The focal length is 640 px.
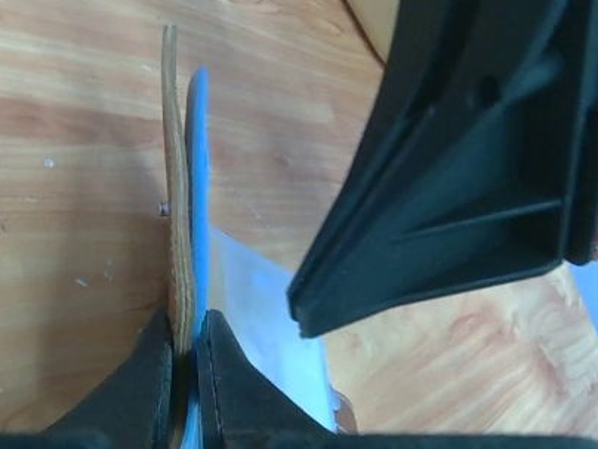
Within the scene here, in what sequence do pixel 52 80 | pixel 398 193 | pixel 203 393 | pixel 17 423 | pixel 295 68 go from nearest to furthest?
1. pixel 203 393
2. pixel 17 423
3. pixel 398 193
4. pixel 52 80
5. pixel 295 68

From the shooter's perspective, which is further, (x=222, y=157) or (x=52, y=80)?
(x=222, y=157)

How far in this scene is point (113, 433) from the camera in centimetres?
7.6

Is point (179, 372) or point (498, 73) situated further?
point (498, 73)

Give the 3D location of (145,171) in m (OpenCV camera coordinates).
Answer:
(-0.056, -0.020, 0.230)

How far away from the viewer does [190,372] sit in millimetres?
102

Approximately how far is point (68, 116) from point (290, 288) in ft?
0.314

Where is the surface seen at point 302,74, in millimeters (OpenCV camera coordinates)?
(1, -82, 359)

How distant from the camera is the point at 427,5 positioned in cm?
18.1

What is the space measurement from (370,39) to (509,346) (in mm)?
224

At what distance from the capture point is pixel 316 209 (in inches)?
12.42

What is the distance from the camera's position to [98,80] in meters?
0.229

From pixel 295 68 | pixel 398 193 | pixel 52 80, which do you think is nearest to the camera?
pixel 398 193

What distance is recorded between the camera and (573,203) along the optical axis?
0.627 ft

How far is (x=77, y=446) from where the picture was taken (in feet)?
0.108

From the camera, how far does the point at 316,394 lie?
221 mm

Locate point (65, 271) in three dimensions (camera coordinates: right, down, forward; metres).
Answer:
(-0.070, 0.014, 0.185)

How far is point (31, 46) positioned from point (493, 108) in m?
0.147

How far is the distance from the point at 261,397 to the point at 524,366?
39.4 cm

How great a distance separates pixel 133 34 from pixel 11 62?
68 mm

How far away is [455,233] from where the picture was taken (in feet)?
0.646

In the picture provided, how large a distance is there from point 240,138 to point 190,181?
147 millimetres
